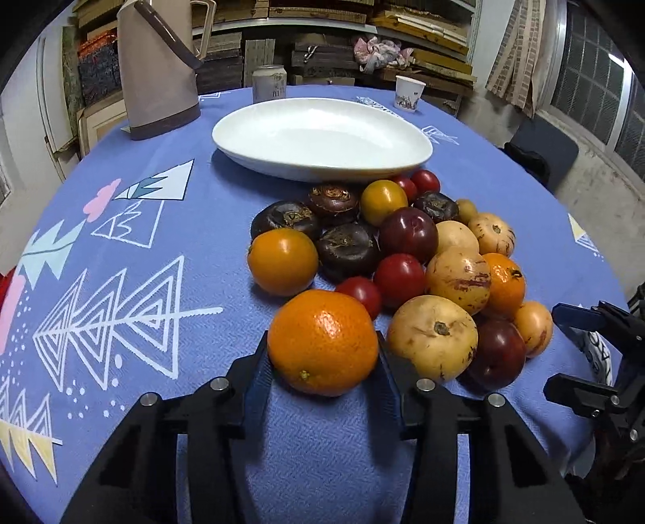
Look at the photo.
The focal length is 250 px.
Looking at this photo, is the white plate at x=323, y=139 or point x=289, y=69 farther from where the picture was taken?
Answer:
Point x=289, y=69
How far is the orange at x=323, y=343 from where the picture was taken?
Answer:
3 inches
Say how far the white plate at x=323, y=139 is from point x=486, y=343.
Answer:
11 inches
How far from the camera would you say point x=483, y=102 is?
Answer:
45 inches
